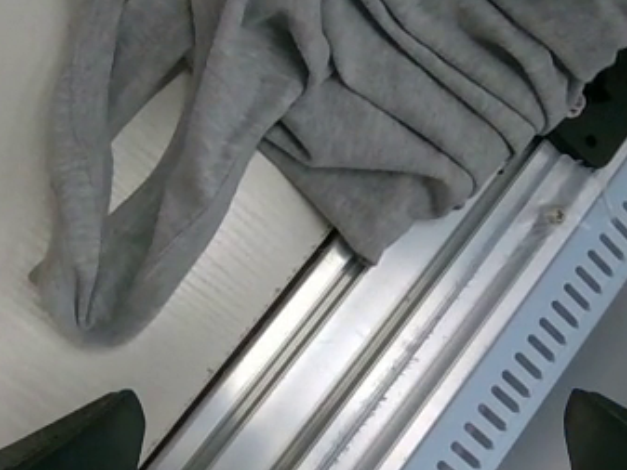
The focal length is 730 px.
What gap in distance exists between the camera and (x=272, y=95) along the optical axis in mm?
291

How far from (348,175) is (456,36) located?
7.7cm

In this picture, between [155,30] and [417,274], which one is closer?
[155,30]

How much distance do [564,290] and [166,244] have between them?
0.193 meters

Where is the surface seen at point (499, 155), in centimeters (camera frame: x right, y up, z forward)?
(8.3, 3.5, 32.7)

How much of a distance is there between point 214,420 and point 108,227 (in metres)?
0.090

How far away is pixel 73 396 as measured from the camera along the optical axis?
0.956 ft

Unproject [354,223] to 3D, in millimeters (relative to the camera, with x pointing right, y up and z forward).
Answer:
(18, 4, 317)

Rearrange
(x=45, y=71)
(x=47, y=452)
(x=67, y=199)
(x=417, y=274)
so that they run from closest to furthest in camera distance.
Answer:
(x=47, y=452) → (x=67, y=199) → (x=45, y=71) → (x=417, y=274)

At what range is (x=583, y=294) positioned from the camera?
35.5 centimetres

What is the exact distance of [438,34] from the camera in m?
0.323

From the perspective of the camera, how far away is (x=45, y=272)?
0.909ft

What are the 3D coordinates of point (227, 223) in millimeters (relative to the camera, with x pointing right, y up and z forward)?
(-36, 4, 317)

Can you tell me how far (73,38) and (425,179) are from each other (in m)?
0.153

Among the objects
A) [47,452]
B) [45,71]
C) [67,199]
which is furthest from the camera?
[45,71]

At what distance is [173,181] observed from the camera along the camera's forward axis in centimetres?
28.6

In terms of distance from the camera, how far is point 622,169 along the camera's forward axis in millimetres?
370

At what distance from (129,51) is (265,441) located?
0.168 meters

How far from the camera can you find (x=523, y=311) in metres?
0.345

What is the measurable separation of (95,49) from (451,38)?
146mm

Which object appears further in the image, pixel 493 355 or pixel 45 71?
pixel 493 355

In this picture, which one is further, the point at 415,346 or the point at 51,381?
the point at 415,346

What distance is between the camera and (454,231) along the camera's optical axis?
1.124ft
